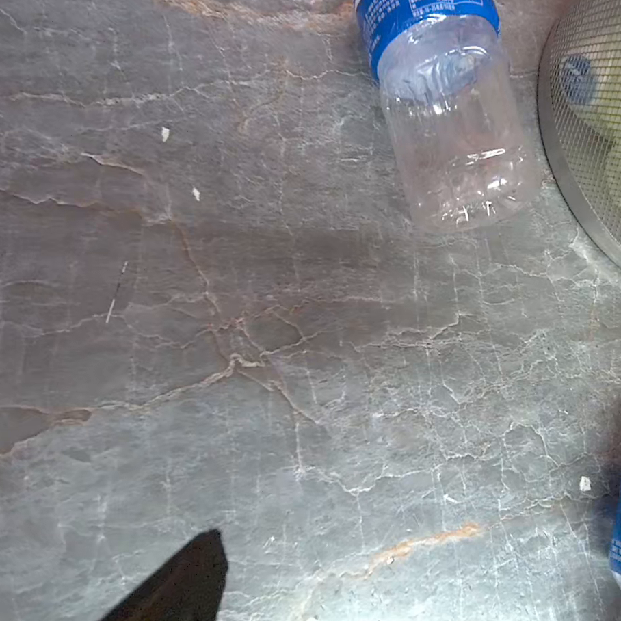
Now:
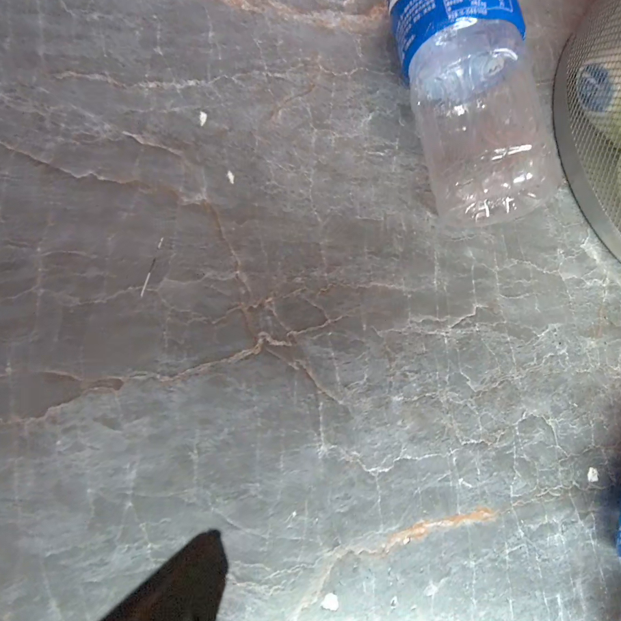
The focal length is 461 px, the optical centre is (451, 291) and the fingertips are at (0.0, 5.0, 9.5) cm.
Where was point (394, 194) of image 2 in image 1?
[369, 202]
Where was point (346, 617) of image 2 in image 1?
out of view
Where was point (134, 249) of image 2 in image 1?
[97, 274]
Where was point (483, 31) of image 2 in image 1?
[452, 28]
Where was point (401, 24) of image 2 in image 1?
[367, 24]
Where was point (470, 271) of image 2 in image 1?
[452, 279]
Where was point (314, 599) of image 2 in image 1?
out of view
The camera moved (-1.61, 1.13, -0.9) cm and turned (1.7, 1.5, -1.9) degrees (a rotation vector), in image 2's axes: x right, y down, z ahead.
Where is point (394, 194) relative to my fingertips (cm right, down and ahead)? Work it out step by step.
Same point in image 1: (369, 202)
Lens distortion: small
Corrected for the turn = (369, 202) rotated by (-1.7, -1.5, 1.9) degrees = (360, 213)
Parallax in x = 360 - 394 = -34 px
Pixels from centre = 360 - 451 = -91 px
Depth = (focal length * move right - pixels from centre * move ahead) / parallax = (461 * (-1.61) - (-91) * (-0.9)) / (-34) = (-742.21 - 81.9) / (-34) = -824.11 / (-34) = 24.2 cm
Right of the camera ~ -3.0 cm
Down from the camera ~ -4.7 cm
From the fingertips = (right, down, depth) - fingertips = (-3.0, -4.7, 24.2) - (0.0, 5.0, 9.5) = (-3.0, -9.7, 14.7) cm
Between the fingers? no
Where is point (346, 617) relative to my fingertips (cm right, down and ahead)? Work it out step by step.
Same point in image 1: out of view, so can't triangulate
Estimated depth ~ 19.7 cm
Right of the camera ~ -4.5 cm
Down from the camera ~ 13.1 cm
From the fingertips = (right, down, depth) - fingertips = (-4.5, 13.1, 19.7) - (0.0, 5.0, 9.5) = (-4.5, 8.1, 10.2) cm
Between the fingers? no
